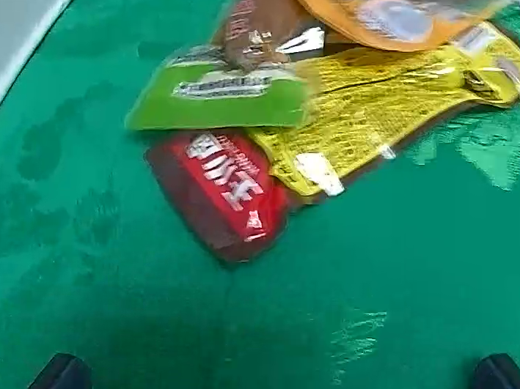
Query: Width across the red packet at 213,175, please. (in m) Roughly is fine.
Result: Something like 0.03 meters.
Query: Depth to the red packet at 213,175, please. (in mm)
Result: The red packet at 213,175 sits about 142 millimeters away.
